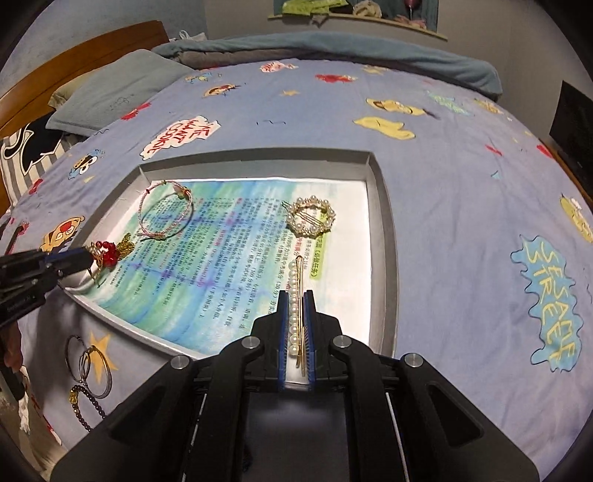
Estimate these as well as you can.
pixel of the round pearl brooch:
x=311, y=215
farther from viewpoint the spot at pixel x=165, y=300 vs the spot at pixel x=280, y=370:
the spot at pixel x=165, y=300
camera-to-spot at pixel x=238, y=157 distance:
223 millimetres
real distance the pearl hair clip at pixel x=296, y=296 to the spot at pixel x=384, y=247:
64 millimetres
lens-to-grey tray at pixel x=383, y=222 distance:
147 millimetres
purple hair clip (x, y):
no purple hair clip in this image
